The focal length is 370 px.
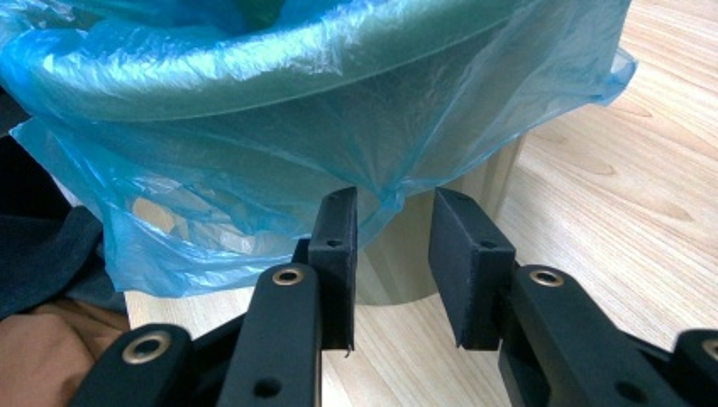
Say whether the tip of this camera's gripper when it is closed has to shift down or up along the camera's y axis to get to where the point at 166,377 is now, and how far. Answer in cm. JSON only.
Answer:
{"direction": "down", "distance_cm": 1.7}

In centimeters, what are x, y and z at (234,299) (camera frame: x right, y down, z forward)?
(-9.0, 7.0, 26.7)

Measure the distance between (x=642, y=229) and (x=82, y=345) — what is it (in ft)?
1.286

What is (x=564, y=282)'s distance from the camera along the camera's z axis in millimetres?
67

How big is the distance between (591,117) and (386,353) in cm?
23.9

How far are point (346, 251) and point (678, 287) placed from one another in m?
0.231

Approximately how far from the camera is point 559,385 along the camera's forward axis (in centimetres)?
5.1

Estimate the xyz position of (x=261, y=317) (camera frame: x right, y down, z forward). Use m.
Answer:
(-0.015, 0.018, 0.058)

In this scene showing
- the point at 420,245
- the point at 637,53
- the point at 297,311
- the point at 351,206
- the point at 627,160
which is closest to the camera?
the point at 297,311

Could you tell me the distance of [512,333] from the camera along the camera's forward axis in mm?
70

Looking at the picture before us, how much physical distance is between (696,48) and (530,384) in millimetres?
385

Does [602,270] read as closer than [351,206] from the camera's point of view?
No

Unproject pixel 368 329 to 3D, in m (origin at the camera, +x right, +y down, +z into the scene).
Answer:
(0.006, 0.080, 0.233)

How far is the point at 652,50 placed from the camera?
0.315m

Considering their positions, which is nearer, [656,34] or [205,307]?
[205,307]

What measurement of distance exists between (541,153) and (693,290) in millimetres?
125

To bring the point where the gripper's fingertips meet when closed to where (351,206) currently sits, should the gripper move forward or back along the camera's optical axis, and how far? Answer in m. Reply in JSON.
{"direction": "back", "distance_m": 0.022}

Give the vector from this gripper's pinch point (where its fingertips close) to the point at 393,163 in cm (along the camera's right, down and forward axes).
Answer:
(0.3, -2.0, 1.0)

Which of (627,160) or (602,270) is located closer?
(602,270)

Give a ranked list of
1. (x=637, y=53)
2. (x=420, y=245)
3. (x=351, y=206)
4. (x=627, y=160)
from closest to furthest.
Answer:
(x=351, y=206)
(x=420, y=245)
(x=627, y=160)
(x=637, y=53)

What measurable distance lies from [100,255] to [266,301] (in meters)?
0.403

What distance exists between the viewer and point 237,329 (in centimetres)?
6.8

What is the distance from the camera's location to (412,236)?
18.3 centimetres

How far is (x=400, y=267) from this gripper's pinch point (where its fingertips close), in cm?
9.5

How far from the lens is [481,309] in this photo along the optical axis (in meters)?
0.079

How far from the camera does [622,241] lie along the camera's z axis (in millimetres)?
229

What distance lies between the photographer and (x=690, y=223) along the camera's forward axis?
0.742 ft
